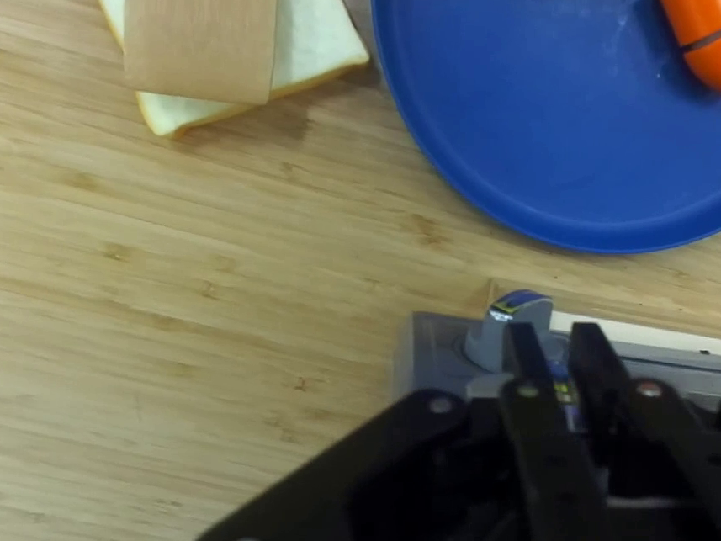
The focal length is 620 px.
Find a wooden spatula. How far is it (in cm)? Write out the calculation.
Location: (198, 24)
Endpoints: (124, 44), (273, 44)
Span in the image = 273 - 124 = 149 px
Actual span ≈ 6.1 cm
Depth = focal length · actual span / span in the image = 620 · 6.1 / 149 = 25.4 cm
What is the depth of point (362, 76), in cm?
30.2
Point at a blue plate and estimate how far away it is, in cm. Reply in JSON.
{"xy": [568, 124], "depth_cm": 31.1}
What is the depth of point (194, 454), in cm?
34.0
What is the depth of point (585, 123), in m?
0.31
